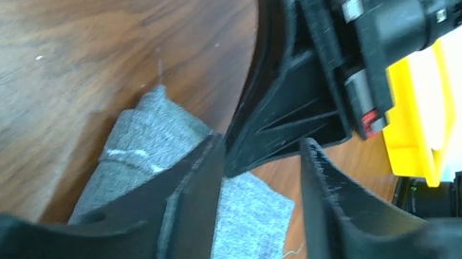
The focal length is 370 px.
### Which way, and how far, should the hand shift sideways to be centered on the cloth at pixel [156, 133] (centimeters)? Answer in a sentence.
Measured left/right from the fingertips, the cloth at pixel [156, 133] sits 5.7 centimeters left.

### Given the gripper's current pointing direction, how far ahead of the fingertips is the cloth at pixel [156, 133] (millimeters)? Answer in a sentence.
The fingertips would come level with the cloth at pixel [156, 133] after a forward move of 29 millimeters.

